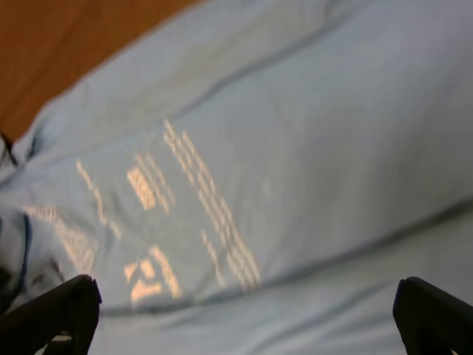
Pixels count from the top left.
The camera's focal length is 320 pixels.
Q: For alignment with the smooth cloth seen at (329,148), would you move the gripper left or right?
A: Right.
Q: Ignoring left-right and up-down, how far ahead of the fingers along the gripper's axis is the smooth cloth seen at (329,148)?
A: 0.158 m.
